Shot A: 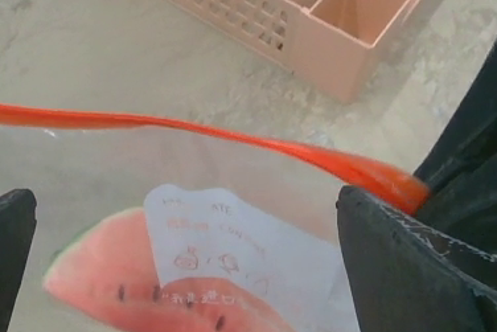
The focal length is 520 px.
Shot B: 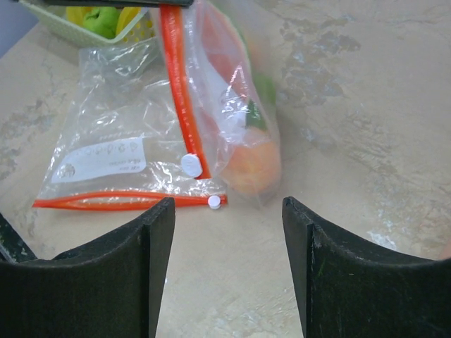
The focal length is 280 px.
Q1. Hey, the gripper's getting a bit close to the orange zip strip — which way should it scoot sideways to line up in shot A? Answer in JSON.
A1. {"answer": "right"}

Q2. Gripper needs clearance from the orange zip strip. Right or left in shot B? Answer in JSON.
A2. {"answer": "right"}

